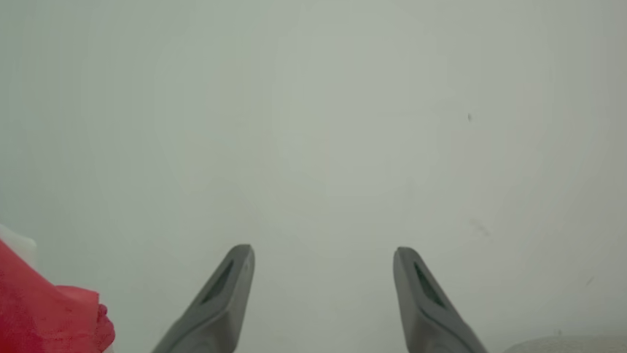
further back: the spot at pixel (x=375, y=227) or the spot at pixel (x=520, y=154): the spot at pixel (x=375, y=227)
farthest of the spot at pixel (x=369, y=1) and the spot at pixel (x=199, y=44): the spot at pixel (x=199, y=44)
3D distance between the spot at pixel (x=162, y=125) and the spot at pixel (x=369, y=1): 39.1cm
